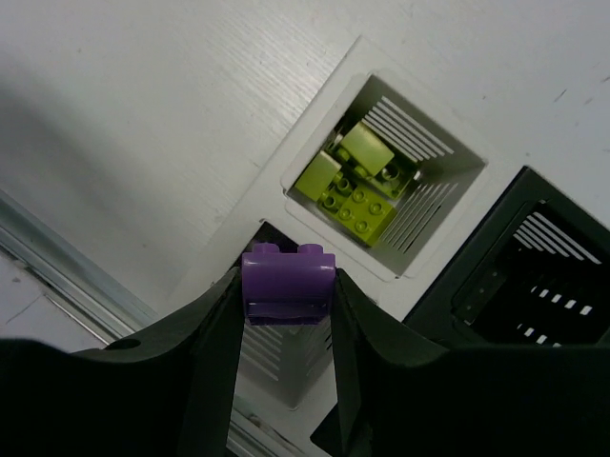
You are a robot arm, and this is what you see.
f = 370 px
In this image, the depth of the point at (570, 71) is roughly 12.3 inches.
Along the camera's viewing axis, the point at (299, 396) is 8.2 inches out.
The depth at the point at (504, 91) is 12.3 inches.
The distance between the lens and the point at (233, 30) is 12.0 inches.
From the look of it, the point at (184, 198) is 12.5 inches from the camera.
The distance between the lens and the point at (565, 55) is 12.2 inches.
